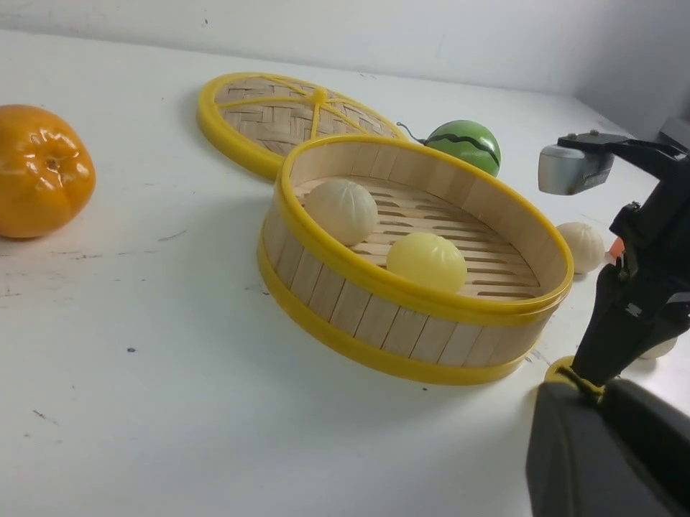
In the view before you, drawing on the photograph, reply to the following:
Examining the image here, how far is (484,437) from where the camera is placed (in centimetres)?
38.9

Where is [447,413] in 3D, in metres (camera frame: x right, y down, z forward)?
(0.062, 0.095, 0.396)

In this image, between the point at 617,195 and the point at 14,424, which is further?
the point at 617,195

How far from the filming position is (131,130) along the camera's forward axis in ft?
1.844

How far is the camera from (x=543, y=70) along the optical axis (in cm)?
103.8

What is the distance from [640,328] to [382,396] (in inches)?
5.97

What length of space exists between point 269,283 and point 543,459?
1.127ft

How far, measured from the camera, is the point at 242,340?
0.392 metres

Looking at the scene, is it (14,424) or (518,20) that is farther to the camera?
(518,20)

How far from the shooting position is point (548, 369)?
0.457 metres

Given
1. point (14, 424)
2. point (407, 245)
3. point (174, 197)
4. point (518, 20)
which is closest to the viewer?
point (14, 424)

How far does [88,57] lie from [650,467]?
0.682 m

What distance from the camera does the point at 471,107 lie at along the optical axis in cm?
91.4

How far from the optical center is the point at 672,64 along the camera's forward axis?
1.149m

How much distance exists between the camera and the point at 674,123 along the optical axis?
3.930 feet

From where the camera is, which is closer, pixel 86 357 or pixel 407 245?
pixel 86 357

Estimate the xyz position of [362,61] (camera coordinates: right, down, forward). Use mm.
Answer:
(24, -267, 883)

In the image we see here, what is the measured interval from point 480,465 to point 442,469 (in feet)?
0.086

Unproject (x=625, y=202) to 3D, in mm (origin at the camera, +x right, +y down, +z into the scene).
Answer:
(336, -68, 786)

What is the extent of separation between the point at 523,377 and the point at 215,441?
225 mm

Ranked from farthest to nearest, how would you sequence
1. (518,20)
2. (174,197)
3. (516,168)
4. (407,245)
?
(518,20)
(516,168)
(174,197)
(407,245)

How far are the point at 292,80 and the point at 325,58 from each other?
174 mm

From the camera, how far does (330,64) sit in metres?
0.862
